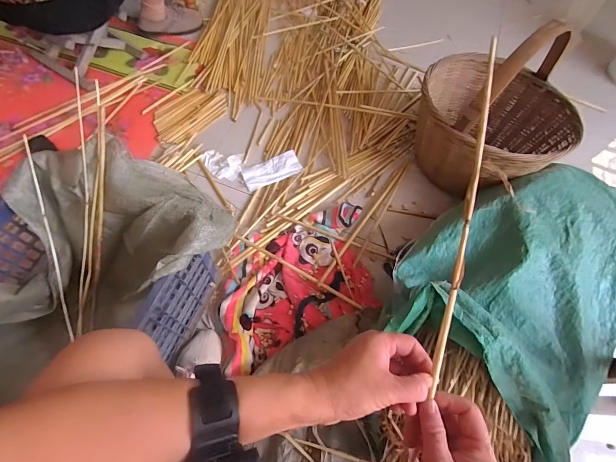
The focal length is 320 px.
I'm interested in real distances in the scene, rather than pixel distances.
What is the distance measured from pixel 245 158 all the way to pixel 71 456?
87.0 cm

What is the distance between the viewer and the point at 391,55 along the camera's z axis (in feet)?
4.36

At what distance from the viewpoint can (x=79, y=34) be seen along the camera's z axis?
1.00 meters

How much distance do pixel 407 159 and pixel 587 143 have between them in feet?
4.01

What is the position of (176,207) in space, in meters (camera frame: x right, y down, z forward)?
(-0.227, -0.041, 0.550)

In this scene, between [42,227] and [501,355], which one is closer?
[501,355]

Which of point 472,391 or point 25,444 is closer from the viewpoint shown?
point 25,444

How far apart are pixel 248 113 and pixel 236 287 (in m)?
0.62

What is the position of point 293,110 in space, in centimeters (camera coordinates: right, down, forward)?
(-5.2, -41.8, 111.0)

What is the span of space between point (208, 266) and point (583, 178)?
3.112ft

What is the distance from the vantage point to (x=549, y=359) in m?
0.56

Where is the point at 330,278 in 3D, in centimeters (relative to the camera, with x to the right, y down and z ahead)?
(5.6, 12.2, 81.0)

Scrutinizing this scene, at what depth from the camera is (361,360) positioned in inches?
11.40

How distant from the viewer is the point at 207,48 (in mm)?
1188

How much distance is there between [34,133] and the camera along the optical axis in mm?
948

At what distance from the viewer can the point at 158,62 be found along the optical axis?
1.13 metres

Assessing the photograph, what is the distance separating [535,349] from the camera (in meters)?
0.57

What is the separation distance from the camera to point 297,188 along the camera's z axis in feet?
3.13

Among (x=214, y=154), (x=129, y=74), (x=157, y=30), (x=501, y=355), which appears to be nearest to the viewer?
(x=501, y=355)

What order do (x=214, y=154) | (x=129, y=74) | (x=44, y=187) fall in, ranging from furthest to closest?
(x=129, y=74) > (x=214, y=154) > (x=44, y=187)

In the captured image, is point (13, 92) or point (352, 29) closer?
point (13, 92)

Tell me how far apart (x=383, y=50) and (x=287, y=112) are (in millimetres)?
533

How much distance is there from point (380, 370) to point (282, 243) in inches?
23.30
